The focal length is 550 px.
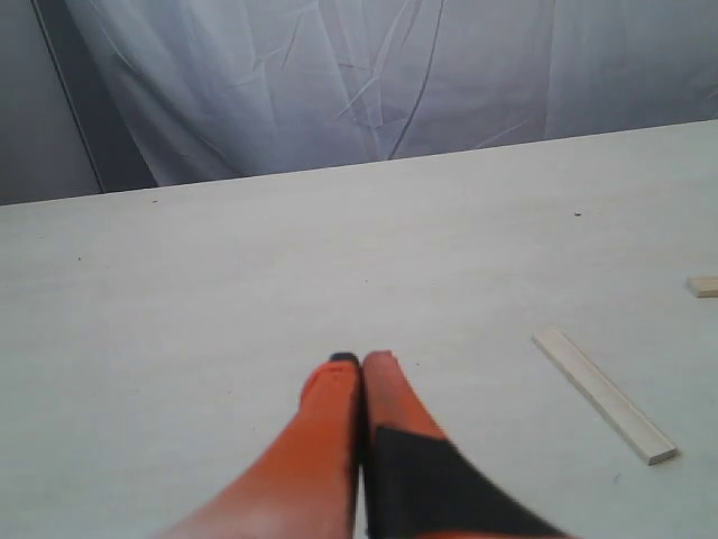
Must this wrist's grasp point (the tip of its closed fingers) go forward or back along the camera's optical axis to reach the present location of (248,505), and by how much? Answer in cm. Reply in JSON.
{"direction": "back", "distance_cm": 5.5}

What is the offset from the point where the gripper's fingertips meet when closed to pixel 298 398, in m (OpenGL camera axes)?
(-0.040, -0.069, -0.244)

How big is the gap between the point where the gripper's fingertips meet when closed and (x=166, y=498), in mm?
245

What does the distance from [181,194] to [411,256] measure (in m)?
0.315

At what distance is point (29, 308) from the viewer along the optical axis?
19.07 inches

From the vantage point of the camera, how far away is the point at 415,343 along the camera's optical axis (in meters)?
0.400

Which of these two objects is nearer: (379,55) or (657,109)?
(379,55)

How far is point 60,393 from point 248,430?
148 millimetres

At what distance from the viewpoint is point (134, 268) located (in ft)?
1.728

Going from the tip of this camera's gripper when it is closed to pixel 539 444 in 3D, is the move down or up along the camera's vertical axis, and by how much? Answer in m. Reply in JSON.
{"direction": "down", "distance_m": 0.082}

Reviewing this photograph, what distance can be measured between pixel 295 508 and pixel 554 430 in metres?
0.299

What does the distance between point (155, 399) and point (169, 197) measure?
0.341 meters

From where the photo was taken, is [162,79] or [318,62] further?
[162,79]

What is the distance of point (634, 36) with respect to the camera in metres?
0.768

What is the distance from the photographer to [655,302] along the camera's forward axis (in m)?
0.416

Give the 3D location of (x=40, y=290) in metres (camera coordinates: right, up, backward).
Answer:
(-0.288, -0.042, -0.508)

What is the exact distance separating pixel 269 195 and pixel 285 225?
80 mm

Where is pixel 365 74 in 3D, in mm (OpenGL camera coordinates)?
(11, 238, -776)

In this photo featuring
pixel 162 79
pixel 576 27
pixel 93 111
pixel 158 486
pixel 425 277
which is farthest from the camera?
pixel 93 111

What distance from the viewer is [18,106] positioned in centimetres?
88.0

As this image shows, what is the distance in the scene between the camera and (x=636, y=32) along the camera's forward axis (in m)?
0.764

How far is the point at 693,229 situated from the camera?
1.637 ft

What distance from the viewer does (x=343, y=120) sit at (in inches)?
31.91

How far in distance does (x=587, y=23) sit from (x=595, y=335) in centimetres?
53.3

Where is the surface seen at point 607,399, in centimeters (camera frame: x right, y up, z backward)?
(15.1, -9.3, -33.7)

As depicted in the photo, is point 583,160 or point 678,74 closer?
point 583,160

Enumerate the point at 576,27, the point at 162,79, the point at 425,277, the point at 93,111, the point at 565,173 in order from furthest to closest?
1. the point at 93,111
2. the point at 162,79
3. the point at 576,27
4. the point at 565,173
5. the point at 425,277
